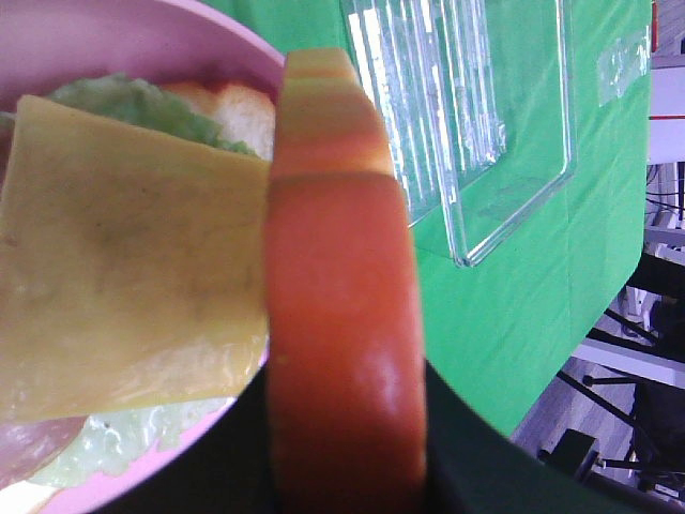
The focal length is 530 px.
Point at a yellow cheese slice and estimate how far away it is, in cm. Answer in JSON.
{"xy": [132, 275], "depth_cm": 15.0}
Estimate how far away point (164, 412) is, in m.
0.17
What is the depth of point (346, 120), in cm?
8.1
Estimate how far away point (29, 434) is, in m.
0.14
